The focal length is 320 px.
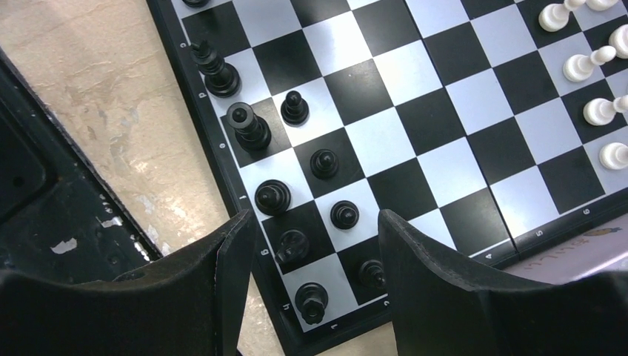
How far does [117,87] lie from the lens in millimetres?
197

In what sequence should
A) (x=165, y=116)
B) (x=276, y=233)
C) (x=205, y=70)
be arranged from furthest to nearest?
(x=165, y=116)
(x=276, y=233)
(x=205, y=70)

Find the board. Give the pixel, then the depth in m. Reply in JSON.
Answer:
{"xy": [415, 119], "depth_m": 0.185}

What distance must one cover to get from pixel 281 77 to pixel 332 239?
96 millimetres

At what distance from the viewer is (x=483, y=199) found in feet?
0.599

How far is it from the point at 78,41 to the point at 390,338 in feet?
0.867

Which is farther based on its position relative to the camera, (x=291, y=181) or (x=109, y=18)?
(x=109, y=18)

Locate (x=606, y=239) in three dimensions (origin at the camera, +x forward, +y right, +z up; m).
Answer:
(0.171, 0.154, -0.030)

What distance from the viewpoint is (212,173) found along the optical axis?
178mm

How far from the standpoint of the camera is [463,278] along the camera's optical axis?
7.1 centimetres

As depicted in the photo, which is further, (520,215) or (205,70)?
(520,215)

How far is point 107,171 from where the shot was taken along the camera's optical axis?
7.57 inches

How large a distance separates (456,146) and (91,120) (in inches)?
8.63

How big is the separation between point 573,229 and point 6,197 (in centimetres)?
32.3

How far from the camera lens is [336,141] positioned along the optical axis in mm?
182

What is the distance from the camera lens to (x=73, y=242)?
184 millimetres

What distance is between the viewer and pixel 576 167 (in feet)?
0.613

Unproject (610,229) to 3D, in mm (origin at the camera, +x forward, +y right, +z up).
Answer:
(178, 163, -26)
